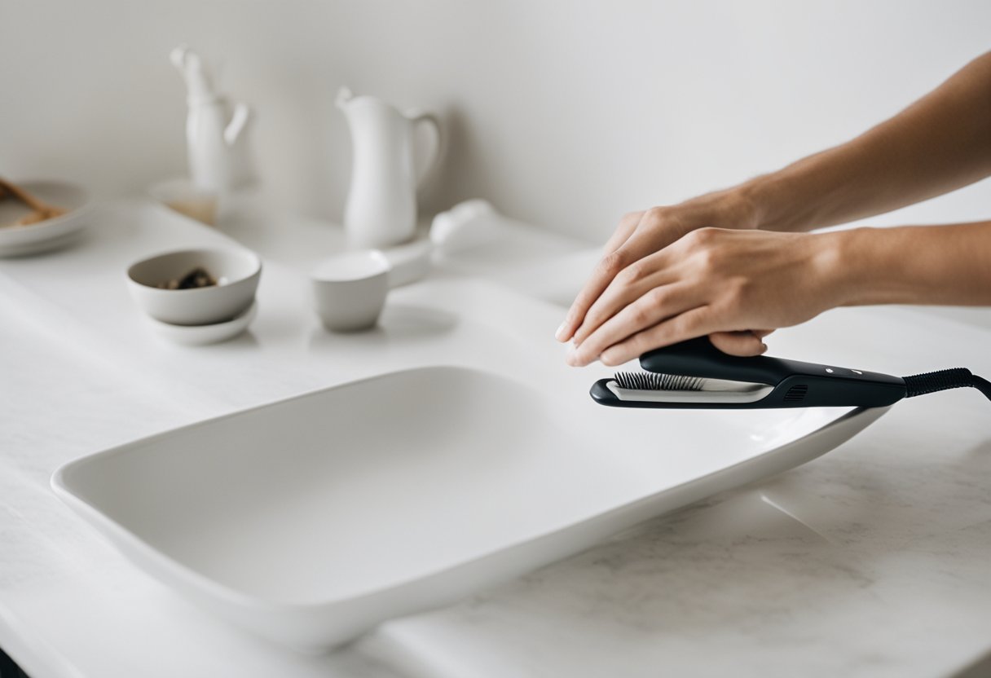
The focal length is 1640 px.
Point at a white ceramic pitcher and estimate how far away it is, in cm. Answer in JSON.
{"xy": [382, 169], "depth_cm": 182.8}
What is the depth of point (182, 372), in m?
1.500
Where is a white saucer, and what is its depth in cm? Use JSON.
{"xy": [204, 330], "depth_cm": 154.3}
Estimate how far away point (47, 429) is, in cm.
141.0
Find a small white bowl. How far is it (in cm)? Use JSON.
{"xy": [196, 298], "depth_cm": 153.9}
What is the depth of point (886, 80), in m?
1.510
